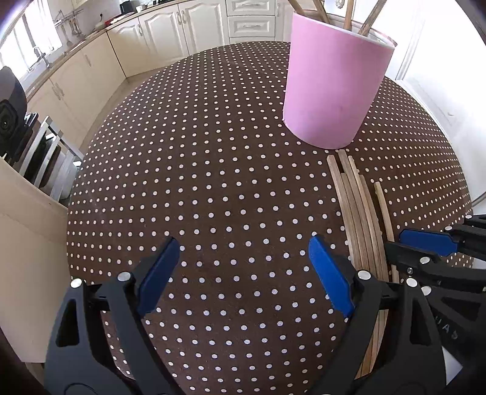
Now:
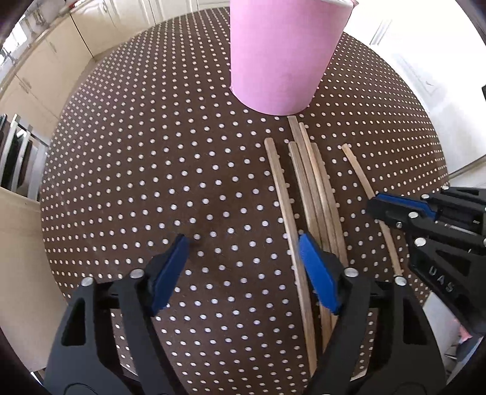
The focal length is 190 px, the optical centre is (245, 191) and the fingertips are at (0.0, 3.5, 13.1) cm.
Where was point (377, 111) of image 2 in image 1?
[409, 145]
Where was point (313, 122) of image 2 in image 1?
[358, 156]
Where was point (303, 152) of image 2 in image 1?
[353, 183]
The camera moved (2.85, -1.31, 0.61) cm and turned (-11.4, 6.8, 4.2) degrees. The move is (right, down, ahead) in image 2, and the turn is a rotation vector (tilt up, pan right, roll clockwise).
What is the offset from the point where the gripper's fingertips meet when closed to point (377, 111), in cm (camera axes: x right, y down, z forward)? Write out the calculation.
Match in image 1: (409, 145)
Lens distortion: too large to triangulate
Depth by eye ≈ 18.5 cm
Right of the camera ≈ 17.2 cm
Down from the camera ≈ -10.4 cm
From the fingertips = (right, down, depth) − fingertips = (17.2, -10.4, 18.5) − (0.0, 3.5, 13.1) = (17.2, -13.9, 5.4) cm
Between the fingers? no
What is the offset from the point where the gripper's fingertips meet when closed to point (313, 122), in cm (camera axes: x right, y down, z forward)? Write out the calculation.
Match in image 1: (358, 156)
Lens distortion: too large to triangulate
Depth by eye ≈ 16.9 cm
Right of the camera ≈ 6.7 cm
Down from the camera ≈ -6.7 cm
From the fingertips = (right, down, depth) − fingertips = (6.7, -6.7, 16.9) − (0.0, 3.5, 13.1) = (6.7, -10.2, 3.8) cm
Between the fingers? no
